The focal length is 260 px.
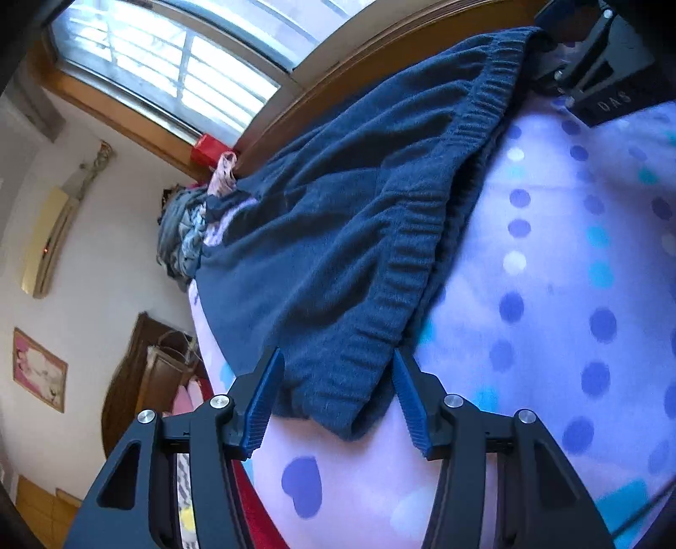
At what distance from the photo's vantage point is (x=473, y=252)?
4.76 inches

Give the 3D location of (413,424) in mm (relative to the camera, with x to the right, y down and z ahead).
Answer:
(26, 48, 78)

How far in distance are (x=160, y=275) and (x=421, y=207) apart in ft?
5.839

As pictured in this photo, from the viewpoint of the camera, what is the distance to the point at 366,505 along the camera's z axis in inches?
3.72

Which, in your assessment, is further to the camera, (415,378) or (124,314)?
(124,314)

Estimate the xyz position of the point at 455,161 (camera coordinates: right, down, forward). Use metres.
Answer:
(0.065, -0.068, 0.122)

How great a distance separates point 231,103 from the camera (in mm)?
688

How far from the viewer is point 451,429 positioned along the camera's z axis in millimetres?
65

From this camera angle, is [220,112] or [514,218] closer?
[514,218]

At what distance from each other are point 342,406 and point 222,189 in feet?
2.555

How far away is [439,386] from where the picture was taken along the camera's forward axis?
0.272 ft

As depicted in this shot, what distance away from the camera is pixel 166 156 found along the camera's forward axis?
774mm

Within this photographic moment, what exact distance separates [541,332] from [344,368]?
0.297ft

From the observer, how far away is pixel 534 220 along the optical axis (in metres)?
0.100

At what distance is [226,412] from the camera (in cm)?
7.0

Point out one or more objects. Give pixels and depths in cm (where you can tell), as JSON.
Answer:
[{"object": "red box", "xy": [209, 150], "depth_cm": 77.1}, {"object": "dark blue knitted sweater", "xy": [338, 236]}, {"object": "lilac dotted bedsheet", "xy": [549, 295], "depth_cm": 8.3}]

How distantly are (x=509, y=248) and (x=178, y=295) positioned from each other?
182.9 centimetres

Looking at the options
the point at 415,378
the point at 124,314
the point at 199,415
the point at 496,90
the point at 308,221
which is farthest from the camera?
the point at 124,314
